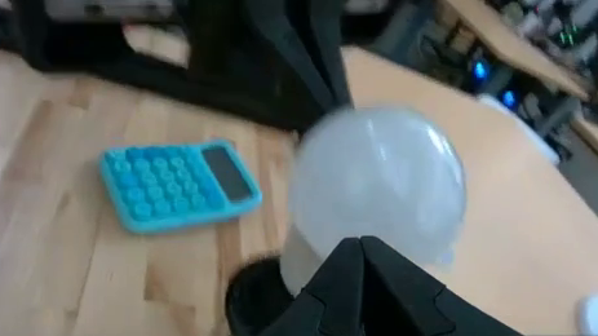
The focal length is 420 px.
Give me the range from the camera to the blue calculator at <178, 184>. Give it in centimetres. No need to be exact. About 47cm from the camera.
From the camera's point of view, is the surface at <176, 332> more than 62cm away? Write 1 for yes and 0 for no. 0
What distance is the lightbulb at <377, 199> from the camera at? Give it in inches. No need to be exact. About 5in from the camera.
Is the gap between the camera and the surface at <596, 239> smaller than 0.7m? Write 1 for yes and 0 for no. 0
